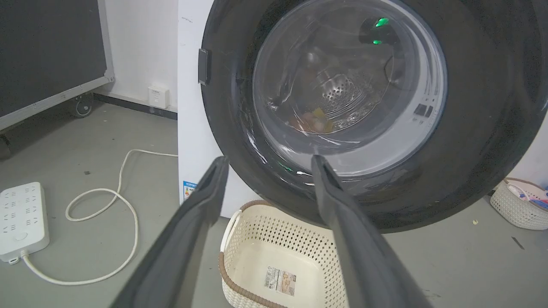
(1) What's the z-distance of the point at (x=48, y=224) from the camera in metres? Answer in JSON.
Solution: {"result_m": 0.545}
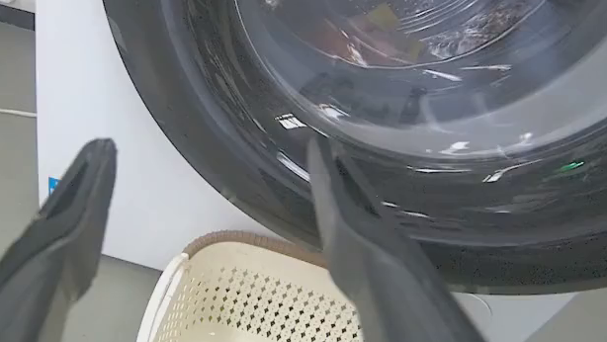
(2) What's the z-distance of the point at (x=179, y=233) from the camera in metres? Answer in JSON.
Solution: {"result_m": 0.566}
